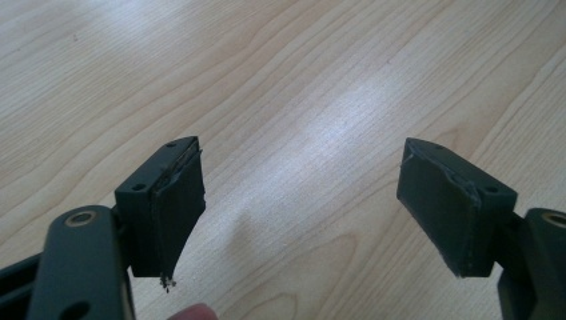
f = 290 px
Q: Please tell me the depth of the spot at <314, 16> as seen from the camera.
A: Its depth is about 18.9 centimeters.
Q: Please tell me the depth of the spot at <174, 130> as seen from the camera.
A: Its depth is about 15.9 centimeters.
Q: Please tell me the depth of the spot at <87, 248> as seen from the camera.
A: Its depth is about 6.0 centimeters.
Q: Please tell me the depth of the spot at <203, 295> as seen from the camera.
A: Its depth is about 12.6 centimeters.
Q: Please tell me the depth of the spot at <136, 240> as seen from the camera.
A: Its depth is about 7.3 centimeters.
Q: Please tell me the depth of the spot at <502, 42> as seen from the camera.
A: Its depth is about 17.3 centimeters.
